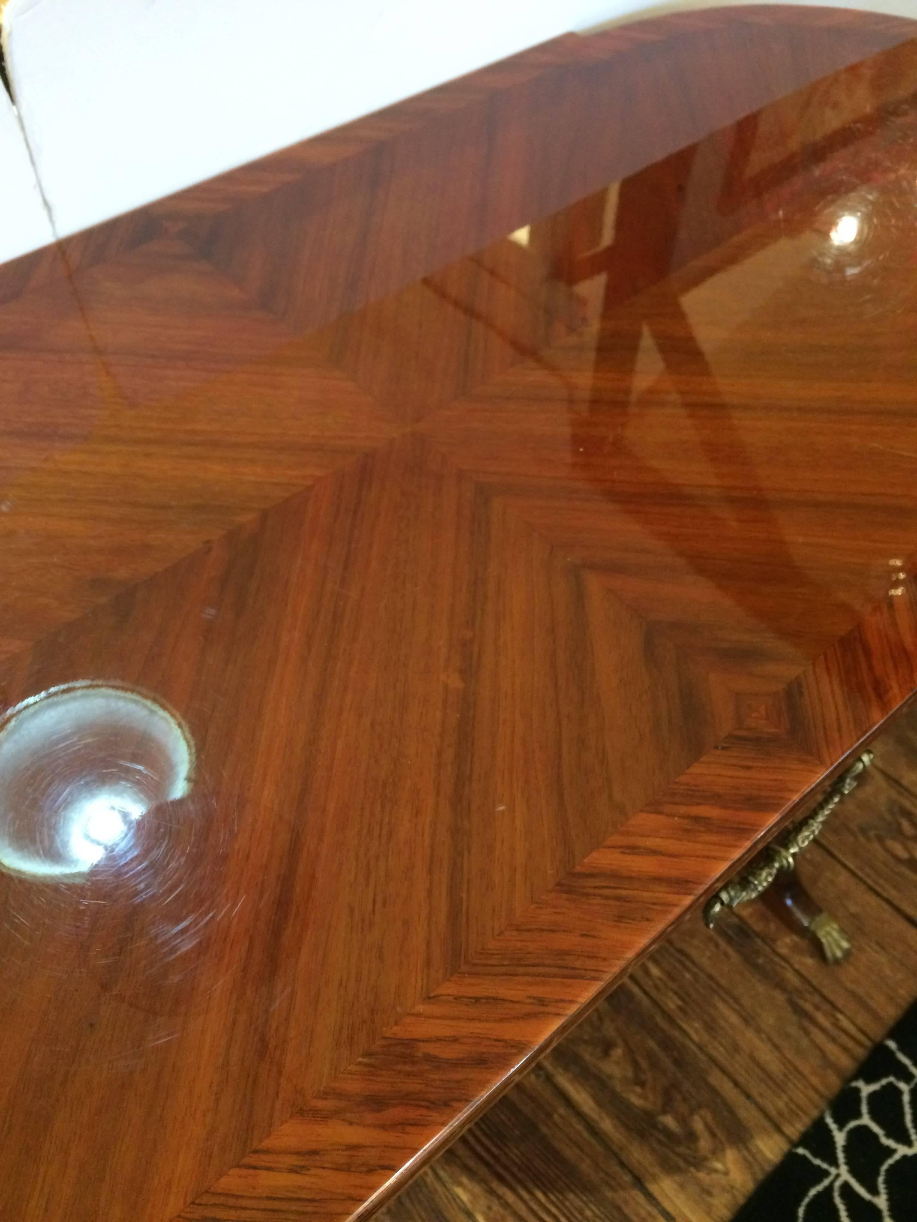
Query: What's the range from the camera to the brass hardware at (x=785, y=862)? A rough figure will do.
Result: 39 inches
